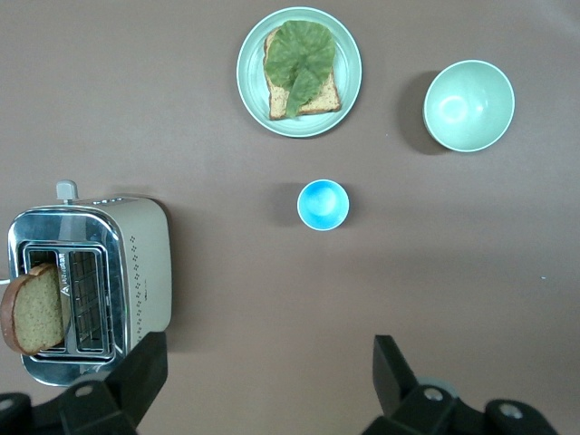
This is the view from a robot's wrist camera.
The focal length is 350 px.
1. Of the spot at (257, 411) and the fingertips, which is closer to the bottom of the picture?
The spot at (257, 411)
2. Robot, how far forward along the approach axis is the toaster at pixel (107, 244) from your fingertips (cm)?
Approx. 28.2 cm
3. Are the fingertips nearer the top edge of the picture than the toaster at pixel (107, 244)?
No
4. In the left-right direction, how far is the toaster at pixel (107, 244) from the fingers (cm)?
Left: 22.7 cm
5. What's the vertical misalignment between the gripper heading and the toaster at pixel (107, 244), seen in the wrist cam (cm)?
Up: 0.8 cm
